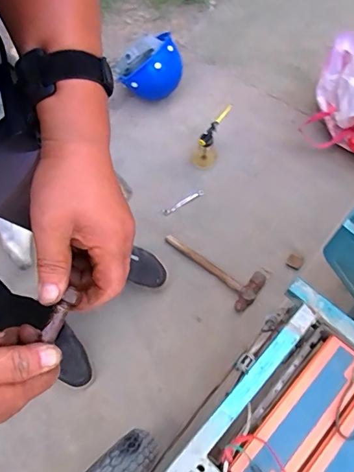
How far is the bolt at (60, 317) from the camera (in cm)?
31.1
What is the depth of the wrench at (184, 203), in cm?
127.8
